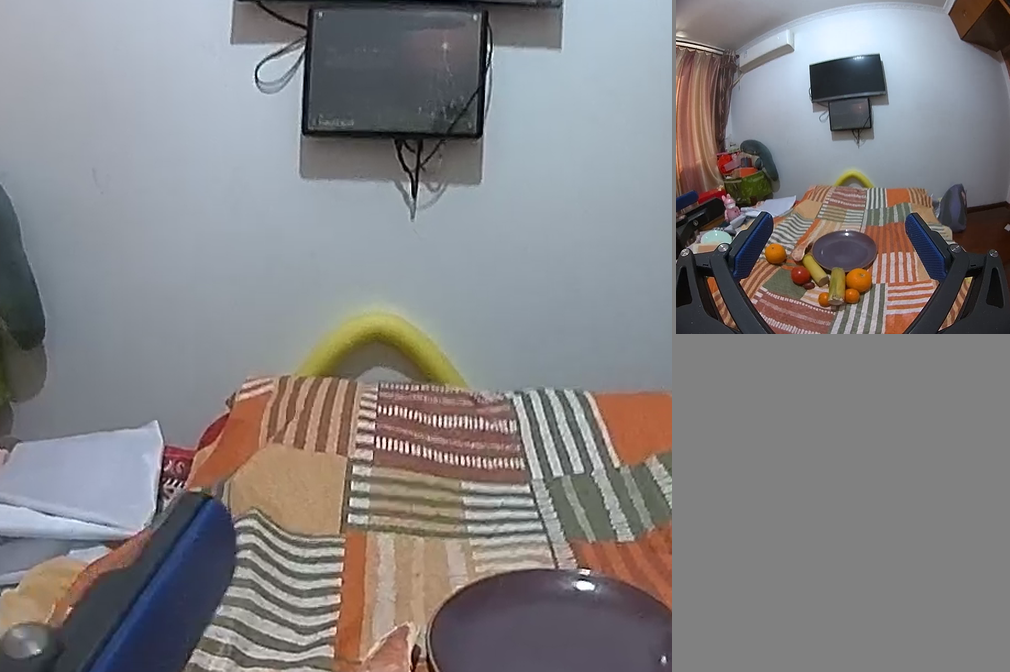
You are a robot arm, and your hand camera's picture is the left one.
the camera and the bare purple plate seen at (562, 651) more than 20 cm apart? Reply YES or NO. YES.
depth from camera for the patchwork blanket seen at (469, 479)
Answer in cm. About 72.2 cm.
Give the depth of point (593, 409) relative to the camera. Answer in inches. About 31.5 in.
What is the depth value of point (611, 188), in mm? About 1440 mm.
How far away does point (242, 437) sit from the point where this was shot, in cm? About 81.7 cm.
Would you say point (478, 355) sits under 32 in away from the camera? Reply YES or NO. NO.
